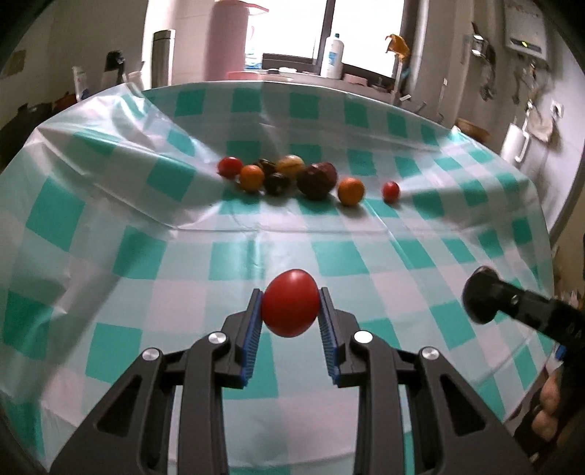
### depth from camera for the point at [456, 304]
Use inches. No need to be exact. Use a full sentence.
From the lens, the point at [456, 304] is about 8 inches away.

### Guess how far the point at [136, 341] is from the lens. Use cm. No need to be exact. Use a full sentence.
Seen from the camera, the point at [136, 341] lies at a depth of 14 centimetres.

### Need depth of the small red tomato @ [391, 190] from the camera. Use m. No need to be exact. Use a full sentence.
The small red tomato @ [391, 190] has a depth from the camera of 0.37 metres.

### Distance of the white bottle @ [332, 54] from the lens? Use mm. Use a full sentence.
In camera coordinates, the white bottle @ [332, 54] has a depth of 769 millimetres.

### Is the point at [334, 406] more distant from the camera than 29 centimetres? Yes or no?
No.

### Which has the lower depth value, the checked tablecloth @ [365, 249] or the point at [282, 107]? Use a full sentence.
Between the point at [282, 107] and the checked tablecloth @ [365, 249], the nearer to the camera turns out to be the checked tablecloth @ [365, 249].

